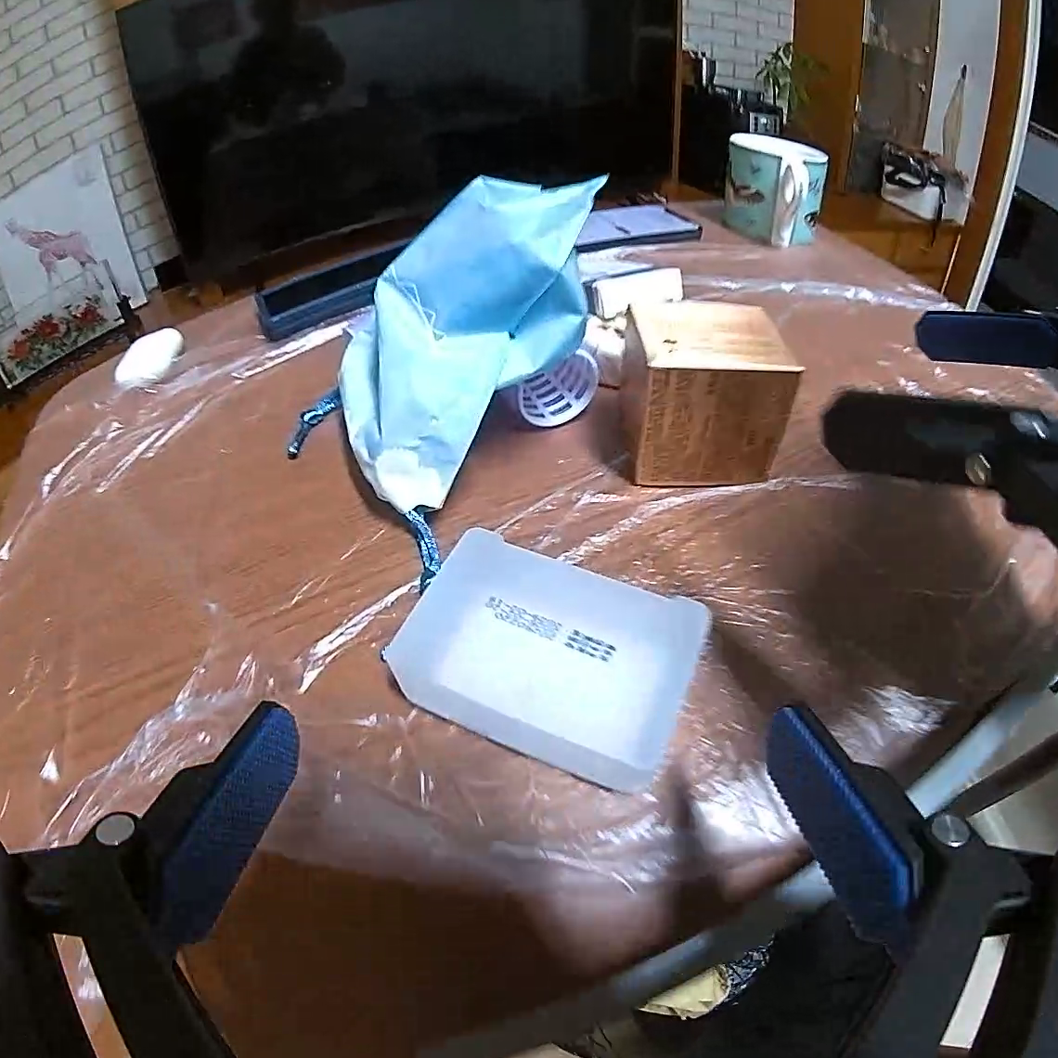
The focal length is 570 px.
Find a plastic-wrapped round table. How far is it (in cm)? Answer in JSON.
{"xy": [162, 544], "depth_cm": 21.5}
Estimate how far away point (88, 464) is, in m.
0.256
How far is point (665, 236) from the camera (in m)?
0.375
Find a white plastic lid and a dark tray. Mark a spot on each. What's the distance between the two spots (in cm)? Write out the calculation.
White plastic lid: pixel (549, 660), depth: about 14.9 cm
Dark tray: pixel (316, 298), depth: about 31.2 cm
Gap across the image: about 23.3 cm
Depth gap = 31.2 - 14.9 = 16.3 cm
Distance = sqrt(gap across the image^2 + depth gap^2) = sqrt(23.3^2 + 16.3^2) = 28.4 cm
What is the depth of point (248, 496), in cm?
23.0
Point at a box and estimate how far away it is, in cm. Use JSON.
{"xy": [707, 395], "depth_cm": 18.2}
